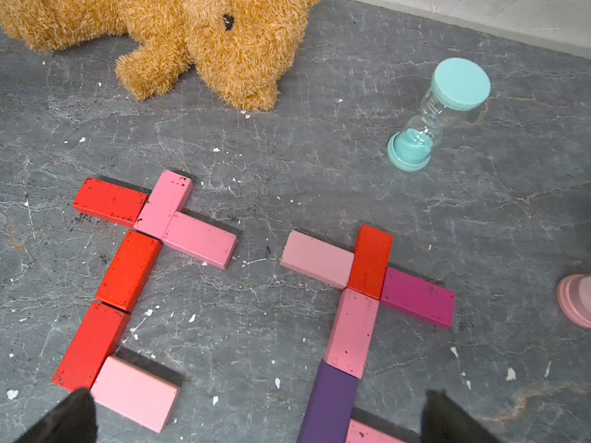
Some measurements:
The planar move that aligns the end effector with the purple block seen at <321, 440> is 4 centimeters to the right and 15 centimeters down.
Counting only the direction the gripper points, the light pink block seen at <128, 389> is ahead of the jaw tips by 10 centimeters.
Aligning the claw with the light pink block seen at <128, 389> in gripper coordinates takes 10 centimeters to the left and 13 centimeters down.
